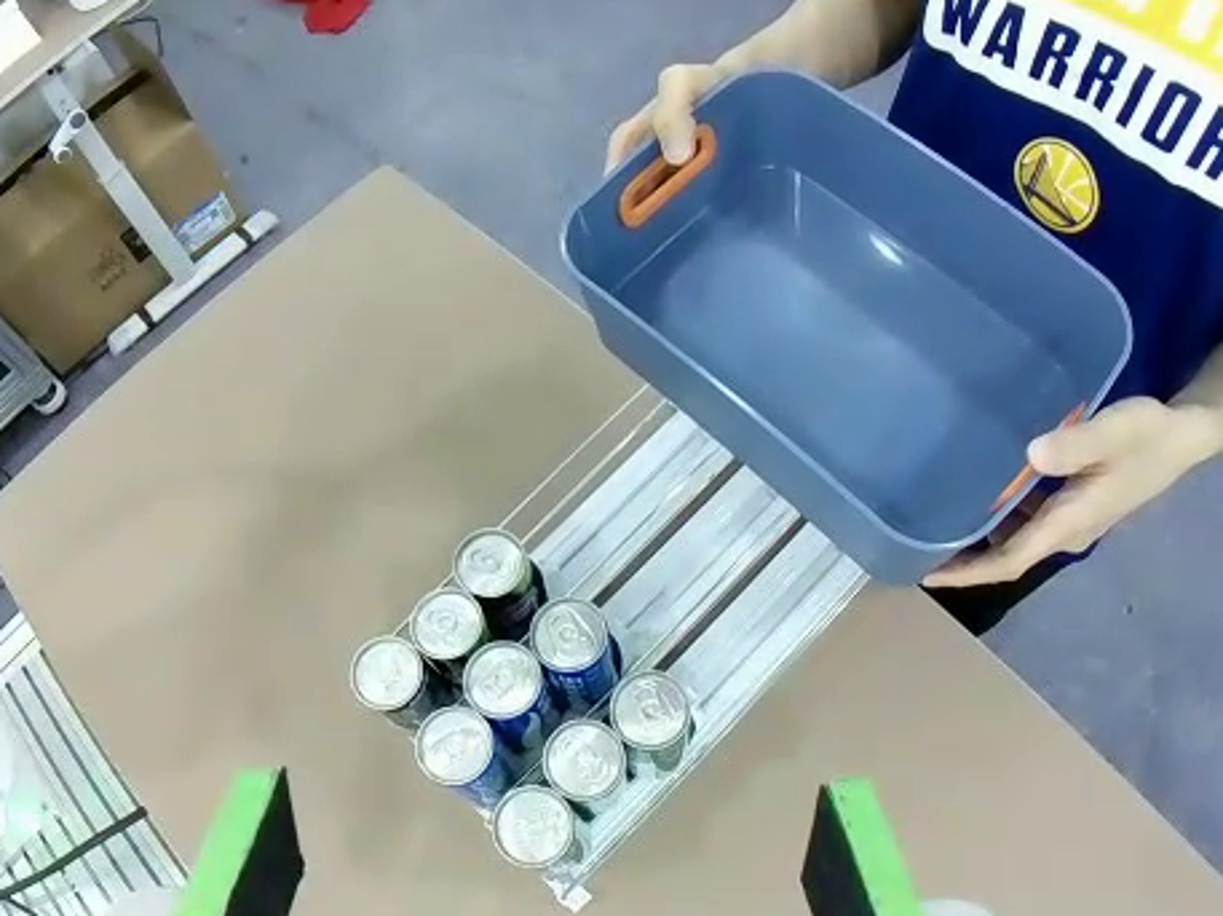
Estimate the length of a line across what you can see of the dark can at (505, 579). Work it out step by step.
Real size ≈ 4.5 cm
Edges: (479, 598), (532, 562)
Apparent size = √((532 − 479)² + (598 − 562)²) = 64 px
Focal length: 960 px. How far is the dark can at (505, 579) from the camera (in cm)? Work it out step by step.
Distance = focal length × real size / apparent size = 960 × 4.5 / 64 = 67.5 cm
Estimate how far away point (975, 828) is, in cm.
66.6
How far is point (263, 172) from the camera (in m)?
2.20
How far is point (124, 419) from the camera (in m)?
0.92
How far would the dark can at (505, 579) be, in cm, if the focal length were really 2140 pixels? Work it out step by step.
Distance = focal length × real size / apparent size = 2140 × 4.5 / 64 = 150.5 cm
